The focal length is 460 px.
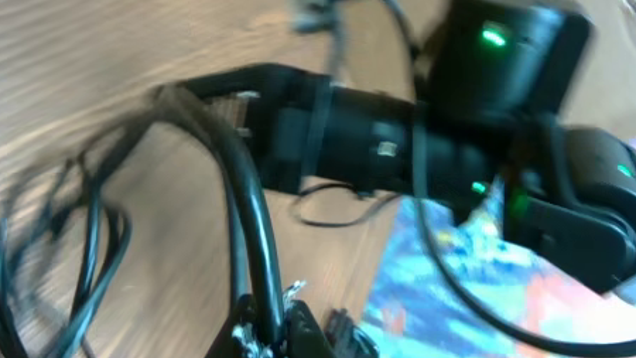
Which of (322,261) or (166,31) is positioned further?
(322,261)

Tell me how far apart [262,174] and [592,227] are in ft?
0.536

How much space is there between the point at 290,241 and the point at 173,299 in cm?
19.5

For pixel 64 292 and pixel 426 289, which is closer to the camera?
pixel 64 292

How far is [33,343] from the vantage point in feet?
0.941

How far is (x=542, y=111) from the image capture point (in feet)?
0.792

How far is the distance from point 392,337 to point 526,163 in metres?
0.992

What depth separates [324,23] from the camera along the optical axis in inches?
10.08

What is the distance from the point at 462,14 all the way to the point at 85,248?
29.0cm

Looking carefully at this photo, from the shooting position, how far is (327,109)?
0.247 m

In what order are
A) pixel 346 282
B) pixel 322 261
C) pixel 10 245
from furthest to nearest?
1. pixel 346 282
2. pixel 322 261
3. pixel 10 245

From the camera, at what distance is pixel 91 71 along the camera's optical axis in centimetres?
37.7

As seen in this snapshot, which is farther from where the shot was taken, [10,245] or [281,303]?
[10,245]

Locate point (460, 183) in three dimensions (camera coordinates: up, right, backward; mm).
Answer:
(-2, 77, -259)

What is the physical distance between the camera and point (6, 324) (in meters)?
0.257

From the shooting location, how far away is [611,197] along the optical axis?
0.234 metres

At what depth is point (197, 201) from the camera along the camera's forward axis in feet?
1.465

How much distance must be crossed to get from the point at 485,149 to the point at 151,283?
28.0cm

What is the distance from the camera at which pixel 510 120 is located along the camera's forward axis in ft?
0.787

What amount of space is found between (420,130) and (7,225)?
0.890 feet

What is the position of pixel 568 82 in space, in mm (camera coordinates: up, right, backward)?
(48, 123, -234)

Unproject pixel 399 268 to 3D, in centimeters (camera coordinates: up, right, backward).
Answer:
(-19.9, 17.9, -106.2)

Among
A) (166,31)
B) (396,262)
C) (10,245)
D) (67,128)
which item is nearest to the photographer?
(10,245)
